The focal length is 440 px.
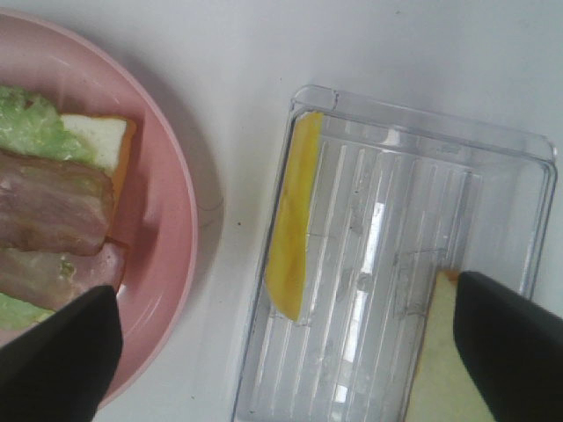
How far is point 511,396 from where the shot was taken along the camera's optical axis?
0.10m

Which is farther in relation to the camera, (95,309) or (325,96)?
(325,96)

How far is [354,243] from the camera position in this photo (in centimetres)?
26.0

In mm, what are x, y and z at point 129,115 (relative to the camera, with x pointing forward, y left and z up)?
(228, 78, 41)

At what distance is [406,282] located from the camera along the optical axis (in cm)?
26.5

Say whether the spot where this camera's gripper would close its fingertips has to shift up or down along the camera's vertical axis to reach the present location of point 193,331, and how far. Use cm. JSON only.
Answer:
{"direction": "down", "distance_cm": 4.7}

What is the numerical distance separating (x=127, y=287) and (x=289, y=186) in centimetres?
11.9

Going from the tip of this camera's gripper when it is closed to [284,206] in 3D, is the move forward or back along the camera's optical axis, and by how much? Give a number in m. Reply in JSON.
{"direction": "forward", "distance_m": 0.066}

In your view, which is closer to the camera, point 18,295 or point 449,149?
point 18,295

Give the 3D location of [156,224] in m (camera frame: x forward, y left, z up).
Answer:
(0.243, 0.069, -0.016)

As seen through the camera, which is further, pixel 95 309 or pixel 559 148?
pixel 559 148

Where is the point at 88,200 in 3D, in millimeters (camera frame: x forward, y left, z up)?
(209, 91, -2)

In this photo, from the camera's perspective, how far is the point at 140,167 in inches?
9.37

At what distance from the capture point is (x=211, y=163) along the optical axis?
25.0 cm

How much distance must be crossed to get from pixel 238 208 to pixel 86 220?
3.16 inches

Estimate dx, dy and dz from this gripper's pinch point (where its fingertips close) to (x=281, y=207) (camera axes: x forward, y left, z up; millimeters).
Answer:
(71, 0, 26)

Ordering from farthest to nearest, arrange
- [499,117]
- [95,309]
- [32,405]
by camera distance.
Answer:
[499,117]
[95,309]
[32,405]

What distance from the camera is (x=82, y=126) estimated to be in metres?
0.22

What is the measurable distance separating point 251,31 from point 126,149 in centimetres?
9.6

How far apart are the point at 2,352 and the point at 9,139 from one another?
0.16 meters

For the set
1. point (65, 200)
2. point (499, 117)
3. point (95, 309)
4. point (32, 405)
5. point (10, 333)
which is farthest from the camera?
point (499, 117)

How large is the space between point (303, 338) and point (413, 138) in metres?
0.14

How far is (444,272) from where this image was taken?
25.9 centimetres

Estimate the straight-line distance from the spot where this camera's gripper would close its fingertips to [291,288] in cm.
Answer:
4.9

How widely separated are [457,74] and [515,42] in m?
0.04

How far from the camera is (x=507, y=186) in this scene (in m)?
0.27

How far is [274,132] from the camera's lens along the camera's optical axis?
0.25m
